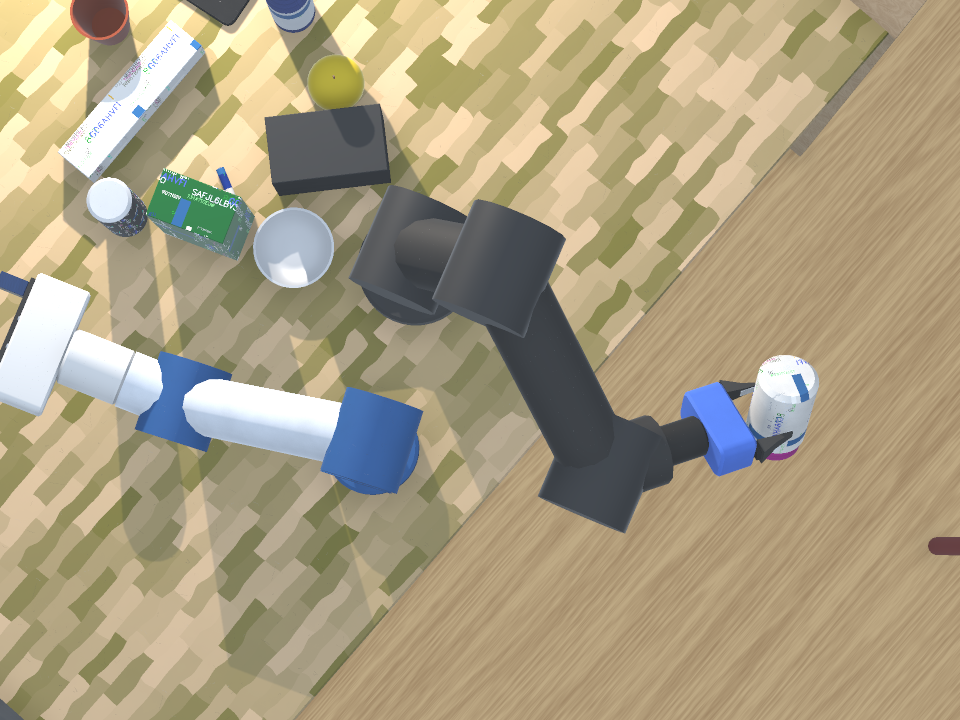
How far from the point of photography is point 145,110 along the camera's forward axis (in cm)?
279.1

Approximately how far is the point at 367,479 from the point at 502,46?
2.183ft

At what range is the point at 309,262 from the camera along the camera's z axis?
110.69 inches

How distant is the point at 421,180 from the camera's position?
282.3 centimetres

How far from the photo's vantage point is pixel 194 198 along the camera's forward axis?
266.0 cm

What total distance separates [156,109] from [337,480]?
1.658 feet

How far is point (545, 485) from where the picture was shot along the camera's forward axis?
2.581 m

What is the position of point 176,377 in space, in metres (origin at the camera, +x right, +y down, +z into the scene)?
(-0.340, 0.020, 2.587)

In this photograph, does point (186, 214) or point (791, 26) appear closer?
point (186, 214)

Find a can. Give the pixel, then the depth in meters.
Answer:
(117,207), 2.686 meters

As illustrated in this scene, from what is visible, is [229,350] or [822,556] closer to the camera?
[229,350]

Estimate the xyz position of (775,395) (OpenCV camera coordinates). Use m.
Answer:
(0.332, 0.040, 2.600)

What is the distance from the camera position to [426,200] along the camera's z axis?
101.87 inches

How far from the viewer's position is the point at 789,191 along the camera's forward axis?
12.128ft

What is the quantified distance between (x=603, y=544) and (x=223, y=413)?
1.222m

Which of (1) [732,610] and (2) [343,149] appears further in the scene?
(1) [732,610]

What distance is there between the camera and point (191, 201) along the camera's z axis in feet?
8.727

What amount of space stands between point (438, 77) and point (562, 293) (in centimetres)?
30.6
